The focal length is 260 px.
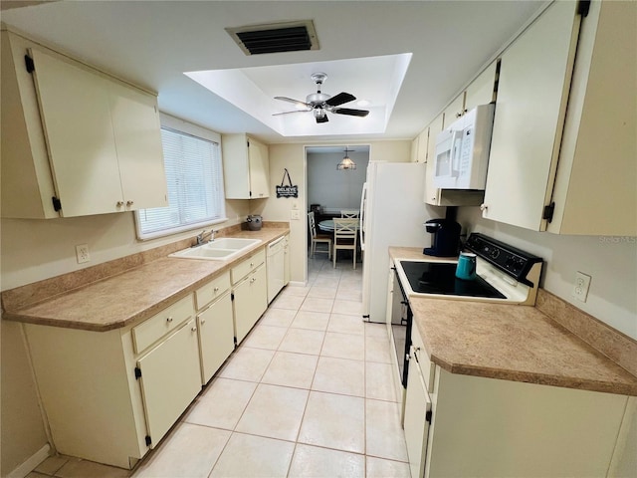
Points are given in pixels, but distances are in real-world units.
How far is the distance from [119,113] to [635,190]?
2308mm

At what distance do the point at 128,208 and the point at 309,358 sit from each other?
178 cm

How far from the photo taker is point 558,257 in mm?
1175

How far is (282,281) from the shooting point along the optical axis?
358cm

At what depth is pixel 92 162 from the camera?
1.35 metres

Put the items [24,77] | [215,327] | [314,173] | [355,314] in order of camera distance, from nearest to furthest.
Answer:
[24,77] → [215,327] → [355,314] → [314,173]

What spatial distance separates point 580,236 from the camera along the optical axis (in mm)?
1069

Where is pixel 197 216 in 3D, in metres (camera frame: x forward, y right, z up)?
(2.82, -1.33, 0.25)

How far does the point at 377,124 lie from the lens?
3.08 metres

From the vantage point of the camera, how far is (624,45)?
28.2 inches

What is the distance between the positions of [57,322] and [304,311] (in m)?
2.25

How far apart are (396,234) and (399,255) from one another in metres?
0.38

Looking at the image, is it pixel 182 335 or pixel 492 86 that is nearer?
pixel 492 86

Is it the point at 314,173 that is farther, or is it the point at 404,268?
the point at 314,173

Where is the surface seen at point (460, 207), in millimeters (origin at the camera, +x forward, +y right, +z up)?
(2467, 1361, 301)

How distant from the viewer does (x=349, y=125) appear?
3154 millimetres

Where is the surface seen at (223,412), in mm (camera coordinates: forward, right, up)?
(1713, -633, -1157)

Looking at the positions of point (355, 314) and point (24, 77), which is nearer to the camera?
point (24, 77)

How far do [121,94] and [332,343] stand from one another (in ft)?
8.07

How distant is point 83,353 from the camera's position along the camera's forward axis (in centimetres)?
125

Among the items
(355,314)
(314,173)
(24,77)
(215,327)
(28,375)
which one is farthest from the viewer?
(314,173)

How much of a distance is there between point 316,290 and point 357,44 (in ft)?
10.1

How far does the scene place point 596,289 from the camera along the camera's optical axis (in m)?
0.99
